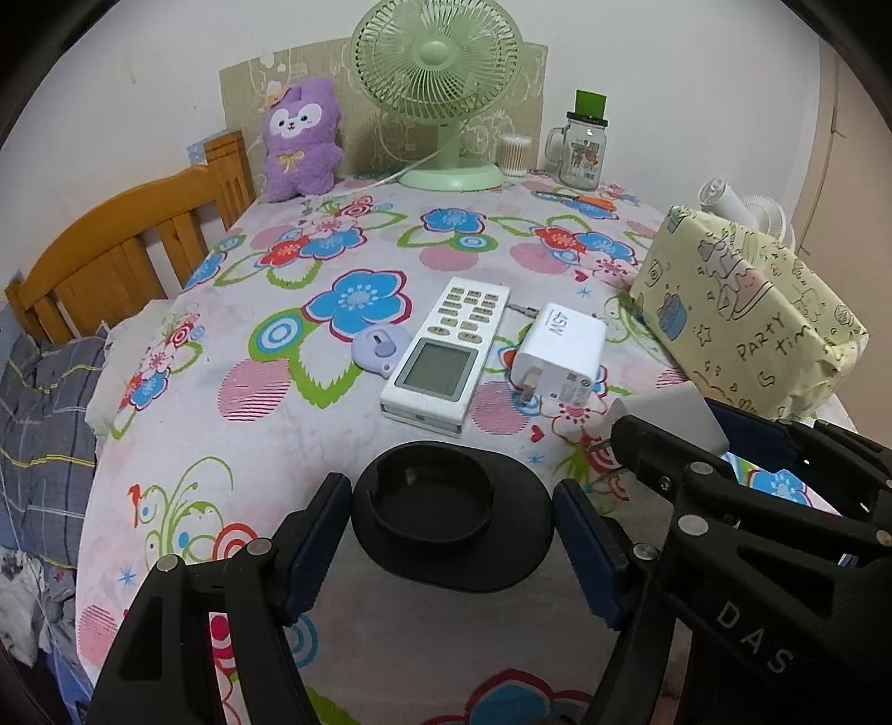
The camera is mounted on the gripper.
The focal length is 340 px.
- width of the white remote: 4 cm
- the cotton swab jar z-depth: 49 cm
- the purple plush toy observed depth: 39 cm
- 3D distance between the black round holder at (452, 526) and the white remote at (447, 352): 11 cm
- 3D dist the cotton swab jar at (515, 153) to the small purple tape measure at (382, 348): 51 cm
